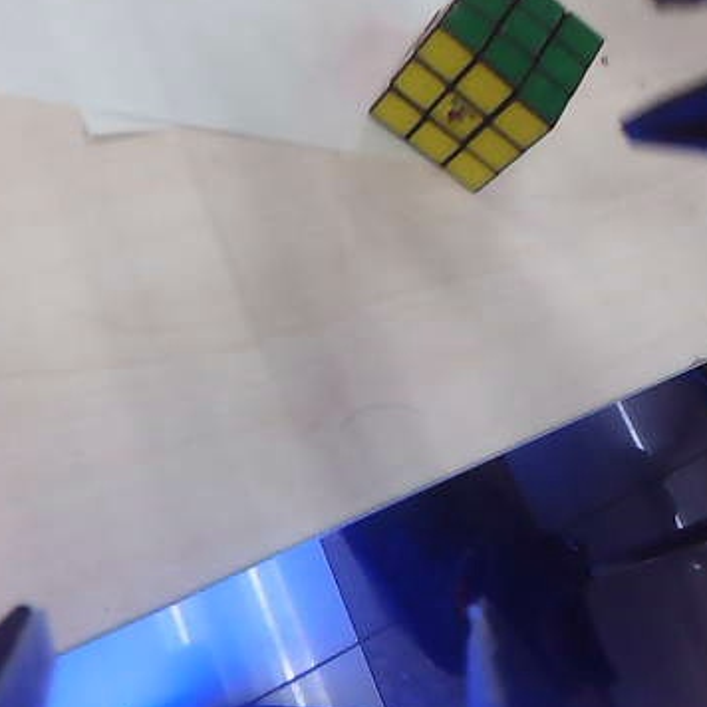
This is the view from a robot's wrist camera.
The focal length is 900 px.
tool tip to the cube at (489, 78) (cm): 26.4
